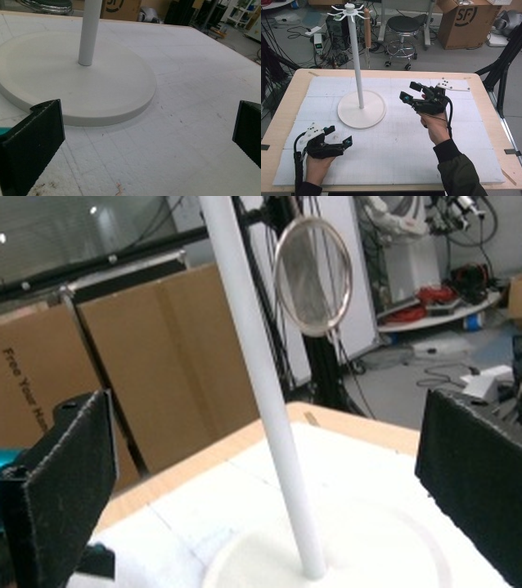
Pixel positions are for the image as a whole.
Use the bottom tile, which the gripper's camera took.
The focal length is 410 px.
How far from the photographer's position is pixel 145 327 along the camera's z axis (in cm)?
190.9

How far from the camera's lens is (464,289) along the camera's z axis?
9.515ft

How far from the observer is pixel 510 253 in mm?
2824

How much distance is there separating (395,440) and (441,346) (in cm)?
226.1

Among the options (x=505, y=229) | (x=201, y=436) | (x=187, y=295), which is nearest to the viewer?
(x=187, y=295)

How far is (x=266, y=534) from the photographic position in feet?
1.346

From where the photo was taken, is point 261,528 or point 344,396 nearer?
point 261,528

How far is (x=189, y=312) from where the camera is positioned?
6.557 feet

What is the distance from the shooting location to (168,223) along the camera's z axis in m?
2.721

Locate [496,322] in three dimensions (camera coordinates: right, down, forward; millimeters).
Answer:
(1468, -431, 2704)

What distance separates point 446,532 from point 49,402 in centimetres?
176.9

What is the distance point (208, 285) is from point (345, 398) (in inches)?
35.00

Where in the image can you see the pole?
(253, 370)

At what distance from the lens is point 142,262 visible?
6.803 ft

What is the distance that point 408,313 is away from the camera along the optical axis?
286.3 cm

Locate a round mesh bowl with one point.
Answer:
[313,277]

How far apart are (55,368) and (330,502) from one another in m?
1.657

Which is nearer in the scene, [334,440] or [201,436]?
[334,440]

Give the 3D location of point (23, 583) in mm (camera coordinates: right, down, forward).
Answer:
(-39, 31, 63)
